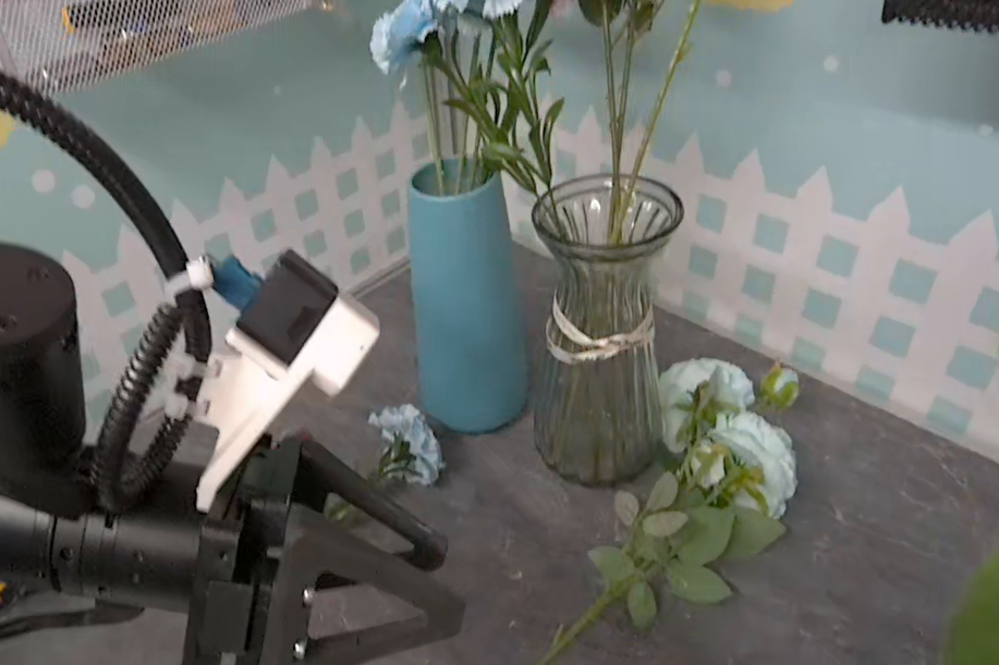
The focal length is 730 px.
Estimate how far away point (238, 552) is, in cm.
26.6
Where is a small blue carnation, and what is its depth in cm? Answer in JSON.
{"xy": [409, 439], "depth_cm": 62.3}
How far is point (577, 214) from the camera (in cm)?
53.5
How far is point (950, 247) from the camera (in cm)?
57.3
